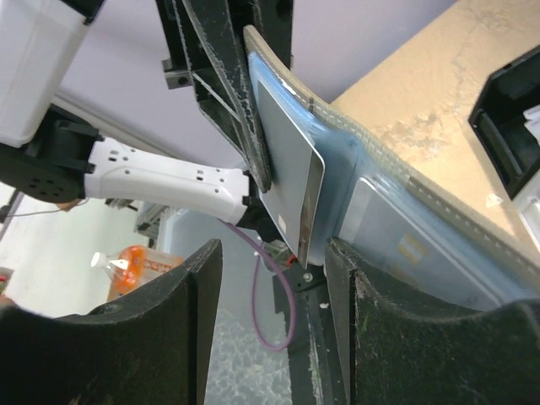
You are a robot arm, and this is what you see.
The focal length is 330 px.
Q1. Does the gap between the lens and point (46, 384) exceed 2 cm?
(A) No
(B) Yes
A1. B

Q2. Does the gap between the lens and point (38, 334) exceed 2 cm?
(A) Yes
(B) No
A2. A

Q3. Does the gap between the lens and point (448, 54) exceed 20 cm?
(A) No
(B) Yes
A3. B

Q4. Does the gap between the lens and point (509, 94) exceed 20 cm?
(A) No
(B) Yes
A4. B

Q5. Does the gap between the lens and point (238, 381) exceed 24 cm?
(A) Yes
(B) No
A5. A

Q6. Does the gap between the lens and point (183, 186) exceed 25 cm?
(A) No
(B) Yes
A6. B

